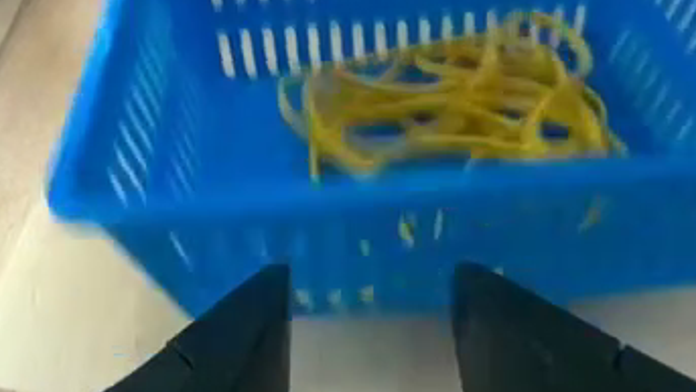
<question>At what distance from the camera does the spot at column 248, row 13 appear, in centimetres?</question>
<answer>About 19.8 centimetres</answer>
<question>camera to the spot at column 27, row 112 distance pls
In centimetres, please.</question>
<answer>About 24.7 centimetres</answer>
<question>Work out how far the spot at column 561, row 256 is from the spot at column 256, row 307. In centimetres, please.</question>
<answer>About 7.5 centimetres</answer>
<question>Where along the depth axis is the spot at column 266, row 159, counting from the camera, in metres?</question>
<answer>About 0.199 metres</answer>
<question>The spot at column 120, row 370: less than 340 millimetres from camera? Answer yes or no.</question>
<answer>Yes</answer>
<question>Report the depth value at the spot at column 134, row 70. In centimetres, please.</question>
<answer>About 15.5 centimetres</answer>
